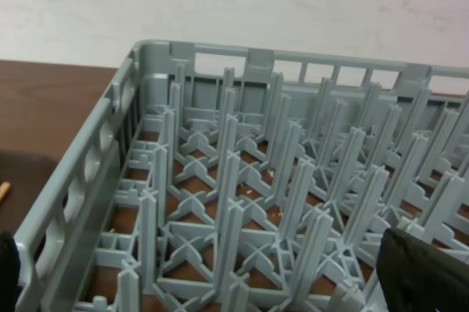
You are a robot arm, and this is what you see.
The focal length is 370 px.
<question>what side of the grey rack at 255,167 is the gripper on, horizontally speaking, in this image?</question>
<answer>left</answer>
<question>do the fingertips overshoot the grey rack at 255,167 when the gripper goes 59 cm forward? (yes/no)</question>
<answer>yes</answer>
